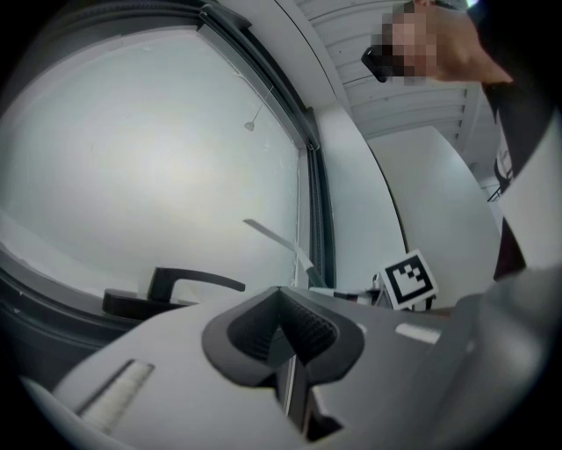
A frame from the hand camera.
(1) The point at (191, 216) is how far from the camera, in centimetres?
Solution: The depth is 18.3 centimetres.
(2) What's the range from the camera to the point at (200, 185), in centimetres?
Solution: It's about 20.2 centimetres away.
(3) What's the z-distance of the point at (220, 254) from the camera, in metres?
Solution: The camera is 0.216 metres from the point at (220, 254).
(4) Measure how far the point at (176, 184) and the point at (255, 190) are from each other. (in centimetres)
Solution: Just about 18.5 centimetres.
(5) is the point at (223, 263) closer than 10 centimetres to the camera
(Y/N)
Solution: N.
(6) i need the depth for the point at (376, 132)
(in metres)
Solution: 1.289 metres.
